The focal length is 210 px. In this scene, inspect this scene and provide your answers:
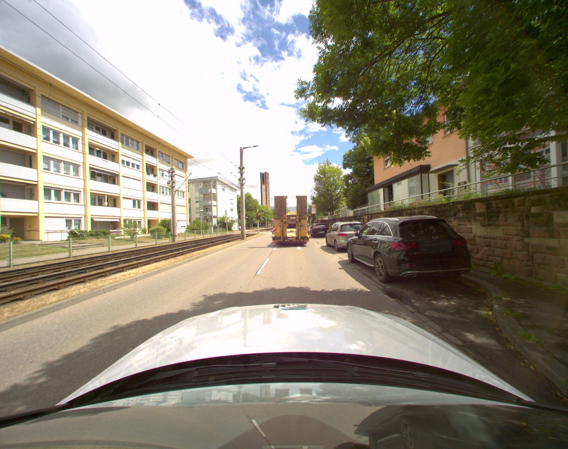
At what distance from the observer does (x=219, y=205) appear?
5515 centimetres

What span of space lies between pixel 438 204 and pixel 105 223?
31.6 m

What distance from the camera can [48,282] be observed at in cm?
696

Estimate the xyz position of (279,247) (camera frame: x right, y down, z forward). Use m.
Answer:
(-0.54, 1.60, 14.16)

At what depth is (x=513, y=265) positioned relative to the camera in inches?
187

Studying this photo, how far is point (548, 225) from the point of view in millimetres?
4064

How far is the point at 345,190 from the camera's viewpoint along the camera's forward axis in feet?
93.2

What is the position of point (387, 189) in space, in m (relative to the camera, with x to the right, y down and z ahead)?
(8.54, -2.84, 18.30)

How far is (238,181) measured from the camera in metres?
22.0

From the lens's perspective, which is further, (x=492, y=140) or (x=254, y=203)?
(x=254, y=203)

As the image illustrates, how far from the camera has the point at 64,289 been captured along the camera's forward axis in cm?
591

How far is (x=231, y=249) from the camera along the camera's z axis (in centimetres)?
1323

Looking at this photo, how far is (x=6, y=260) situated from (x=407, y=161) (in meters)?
19.1

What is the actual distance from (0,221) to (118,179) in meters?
11.0

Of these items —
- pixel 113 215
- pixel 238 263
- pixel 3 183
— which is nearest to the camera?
pixel 238 263

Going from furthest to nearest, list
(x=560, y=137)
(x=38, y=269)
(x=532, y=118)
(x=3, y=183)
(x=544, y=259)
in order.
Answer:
1. (x=3, y=183)
2. (x=38, y=269)
3. (x=544, y=259)
4. (x=560, y=137)
5. (x=532, y=118)

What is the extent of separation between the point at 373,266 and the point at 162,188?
38335mm

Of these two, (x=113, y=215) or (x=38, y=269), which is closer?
(x=38, y=269)

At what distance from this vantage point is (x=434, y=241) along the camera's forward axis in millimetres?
4684

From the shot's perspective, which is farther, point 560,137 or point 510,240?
point 510,240

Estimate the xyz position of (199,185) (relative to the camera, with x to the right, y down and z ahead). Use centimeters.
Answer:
(-2238, -943, 5349)

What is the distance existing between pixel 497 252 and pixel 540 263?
0.86 metres

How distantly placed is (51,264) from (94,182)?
16.1 metres
